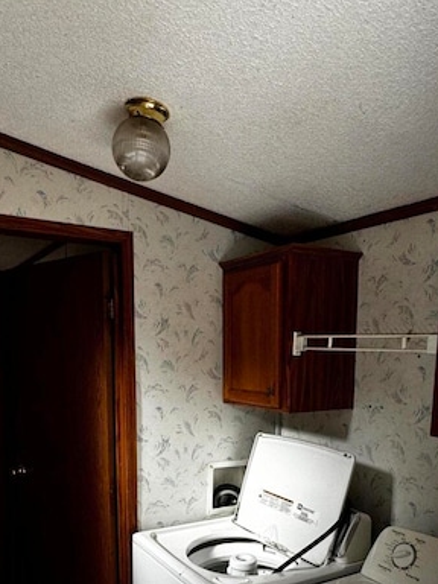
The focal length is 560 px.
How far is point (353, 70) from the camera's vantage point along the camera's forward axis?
4.51ft

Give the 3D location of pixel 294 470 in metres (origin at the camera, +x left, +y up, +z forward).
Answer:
(-0.30, -0.71, 2.11)

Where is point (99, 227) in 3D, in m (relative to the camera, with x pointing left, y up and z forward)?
(0.44, 0.21, 2.16)

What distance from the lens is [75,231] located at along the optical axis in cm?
211

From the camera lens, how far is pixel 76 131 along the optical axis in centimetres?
185

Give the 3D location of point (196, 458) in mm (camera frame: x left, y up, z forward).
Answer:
(95, -720, 2294)

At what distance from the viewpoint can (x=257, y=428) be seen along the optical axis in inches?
98.5

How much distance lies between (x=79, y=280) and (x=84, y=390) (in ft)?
1.47

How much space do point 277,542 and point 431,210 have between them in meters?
1.31

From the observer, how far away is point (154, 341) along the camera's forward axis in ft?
7.27

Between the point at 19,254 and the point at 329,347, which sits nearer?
the point at 329,347

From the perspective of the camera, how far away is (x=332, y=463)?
2014 millimetres

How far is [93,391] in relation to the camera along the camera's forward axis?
2.24 m

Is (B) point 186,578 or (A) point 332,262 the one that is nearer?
(B) point 186,578

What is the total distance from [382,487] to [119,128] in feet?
5.02

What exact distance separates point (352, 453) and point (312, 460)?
9.1 inches

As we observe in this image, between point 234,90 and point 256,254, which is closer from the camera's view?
point 234,90

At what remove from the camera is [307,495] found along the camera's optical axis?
6.58 ft

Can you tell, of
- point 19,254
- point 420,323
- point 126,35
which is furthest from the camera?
point 19,254

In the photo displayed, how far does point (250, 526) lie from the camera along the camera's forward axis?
2.14m

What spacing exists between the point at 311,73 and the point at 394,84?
7.5 inches

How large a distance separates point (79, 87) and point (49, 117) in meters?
0.25

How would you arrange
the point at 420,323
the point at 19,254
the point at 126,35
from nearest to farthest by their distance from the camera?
1. the point at 126,35
2. the point at 420,323
3. the point at 19,254
